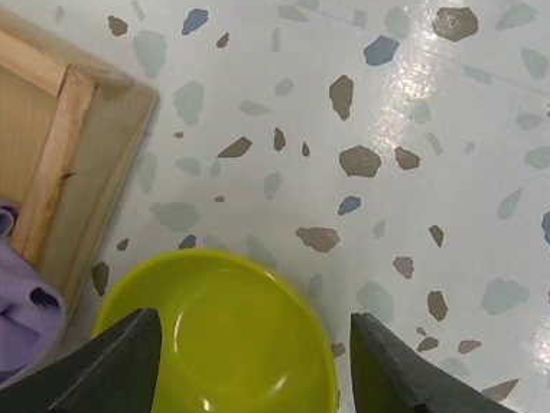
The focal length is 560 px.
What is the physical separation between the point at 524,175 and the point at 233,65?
0.466 ft

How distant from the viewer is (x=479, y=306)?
0.814 feet

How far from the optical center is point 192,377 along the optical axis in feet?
0.92

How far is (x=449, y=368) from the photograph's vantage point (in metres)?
0.25

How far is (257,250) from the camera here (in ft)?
0.91

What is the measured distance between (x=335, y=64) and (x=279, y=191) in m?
0.06

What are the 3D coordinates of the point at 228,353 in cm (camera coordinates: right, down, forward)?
(-2.3, 7.3, 27.6)

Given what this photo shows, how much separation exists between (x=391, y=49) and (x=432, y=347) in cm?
13.6

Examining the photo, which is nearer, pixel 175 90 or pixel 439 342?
pixel 439 342

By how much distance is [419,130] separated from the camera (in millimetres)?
250

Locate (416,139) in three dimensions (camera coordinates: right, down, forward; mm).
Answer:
(63, -30, 250)

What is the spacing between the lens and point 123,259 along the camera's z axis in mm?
301

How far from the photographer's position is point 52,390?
9.0 centimetres

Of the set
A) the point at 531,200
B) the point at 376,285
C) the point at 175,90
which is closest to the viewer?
the point at 531,200

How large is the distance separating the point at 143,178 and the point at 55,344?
99mm

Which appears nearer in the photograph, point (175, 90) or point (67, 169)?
point (67, 169)

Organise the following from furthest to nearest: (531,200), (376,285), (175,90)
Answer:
(175,90) > (376,285) > (531,200)

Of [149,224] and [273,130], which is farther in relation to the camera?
[149,224]

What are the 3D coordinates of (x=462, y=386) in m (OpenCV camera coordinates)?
(0.032, 0.030, 0.093)

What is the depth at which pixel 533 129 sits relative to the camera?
0.24m

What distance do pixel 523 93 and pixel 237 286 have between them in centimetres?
15.4

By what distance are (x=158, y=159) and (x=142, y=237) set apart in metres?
0.04

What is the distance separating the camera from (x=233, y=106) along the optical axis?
27.5 centimetres
